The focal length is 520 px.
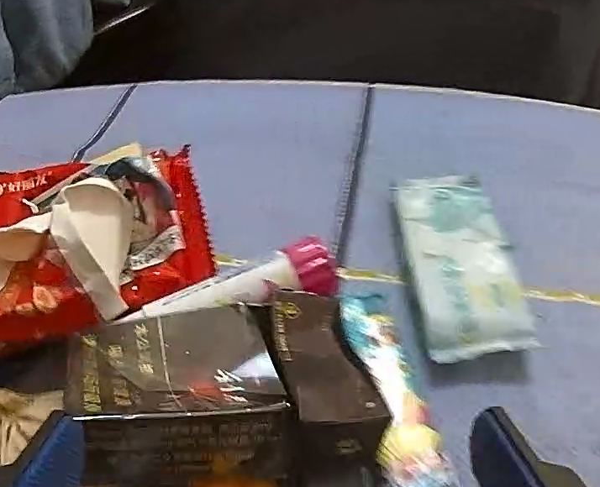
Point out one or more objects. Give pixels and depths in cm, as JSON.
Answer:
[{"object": "red snack wrapper", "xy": [163, 216], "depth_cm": 19.9}, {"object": "colourful stick pack", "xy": [400, 417], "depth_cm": 15.2}, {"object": "dark box", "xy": [180, 409], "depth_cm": 12.8}, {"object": "blue cloth-covered table", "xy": [576, 165], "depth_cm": 25.1}, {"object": "pink-capped tube", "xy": [282, 274], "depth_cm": 18.4}]

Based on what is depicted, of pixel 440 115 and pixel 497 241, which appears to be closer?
pixel 497 241

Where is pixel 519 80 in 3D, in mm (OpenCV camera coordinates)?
(214, -161, 453)

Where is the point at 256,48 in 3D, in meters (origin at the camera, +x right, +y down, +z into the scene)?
(-0.056, -0.263, 0.657)

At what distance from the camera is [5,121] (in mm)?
341

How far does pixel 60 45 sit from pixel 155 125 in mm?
373

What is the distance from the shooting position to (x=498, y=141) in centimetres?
26.8

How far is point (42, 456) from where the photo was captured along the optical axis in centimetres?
8.3

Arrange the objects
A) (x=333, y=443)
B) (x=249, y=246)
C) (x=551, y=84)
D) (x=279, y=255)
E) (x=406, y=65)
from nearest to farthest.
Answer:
(x=333, y=443) < (x=279, y=255) < (x=249, y=246) < (x=551, y=84) < (x=406, y=65)

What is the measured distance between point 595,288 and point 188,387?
0.168 metres

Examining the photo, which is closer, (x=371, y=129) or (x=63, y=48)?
(x=371, y=129)

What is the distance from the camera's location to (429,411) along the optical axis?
163 millimetres

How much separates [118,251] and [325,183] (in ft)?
0.376

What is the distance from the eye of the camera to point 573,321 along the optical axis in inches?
7.20

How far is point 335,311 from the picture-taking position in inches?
6.82

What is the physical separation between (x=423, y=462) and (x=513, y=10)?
1.420ft

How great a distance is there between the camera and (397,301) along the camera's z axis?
19.7 centimetres

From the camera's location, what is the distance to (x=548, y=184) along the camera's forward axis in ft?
0.791
